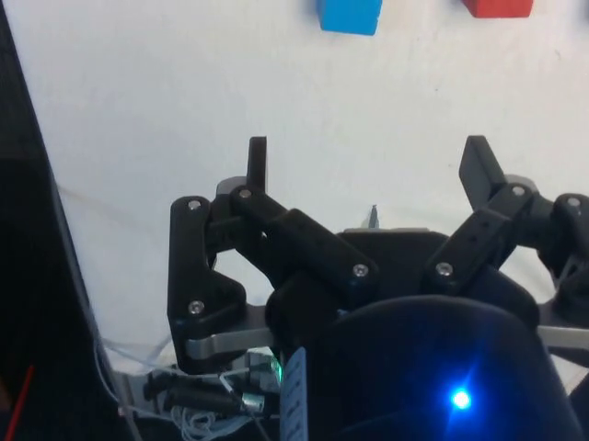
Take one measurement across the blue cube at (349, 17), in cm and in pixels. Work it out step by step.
Physical size ≈ 5.0 cm
Edge pixels: (319, 17), (377, 17)
Size in pixels = 377 - 319 = 58 px
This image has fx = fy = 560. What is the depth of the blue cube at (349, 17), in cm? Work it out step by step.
Distance = focal length * physical size / size in pixels = 560 * 5.0 / 58 = 48.3 cm
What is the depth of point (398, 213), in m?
0.704
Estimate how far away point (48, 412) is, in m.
1.047
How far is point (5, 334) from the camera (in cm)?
114.5
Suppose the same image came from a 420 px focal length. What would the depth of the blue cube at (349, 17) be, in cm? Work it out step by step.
Distance = focal length * physical size / size in pixels = 420 * 5.0 / 58 = 36.2 cm
